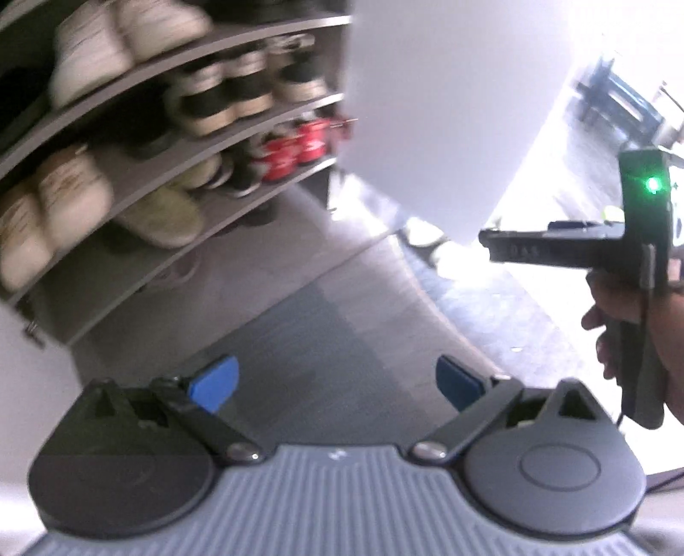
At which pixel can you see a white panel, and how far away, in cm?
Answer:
(x=435, y=107), 44.7 centimetres
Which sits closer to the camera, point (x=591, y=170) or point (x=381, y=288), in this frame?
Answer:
point (x=381, y=288)
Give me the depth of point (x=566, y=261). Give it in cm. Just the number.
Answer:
13.1
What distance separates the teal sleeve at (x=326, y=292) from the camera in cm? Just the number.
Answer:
Not in frame
